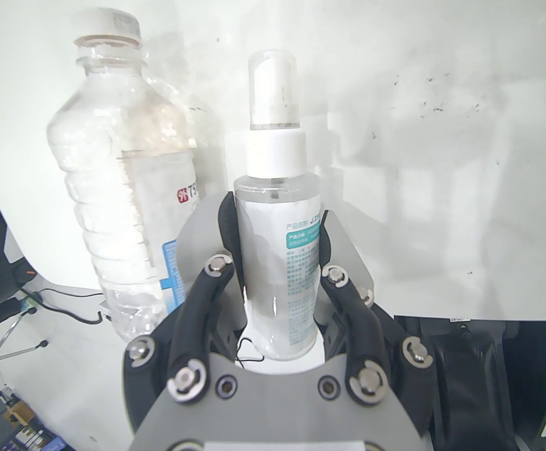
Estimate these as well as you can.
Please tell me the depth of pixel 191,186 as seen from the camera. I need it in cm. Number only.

13.7

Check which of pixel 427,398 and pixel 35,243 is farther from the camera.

pixel 35,243

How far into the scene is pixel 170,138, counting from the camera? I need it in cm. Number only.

12.3

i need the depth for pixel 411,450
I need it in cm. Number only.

4.9

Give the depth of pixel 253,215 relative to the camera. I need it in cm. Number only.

10.5

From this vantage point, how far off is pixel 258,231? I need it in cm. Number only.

10.7

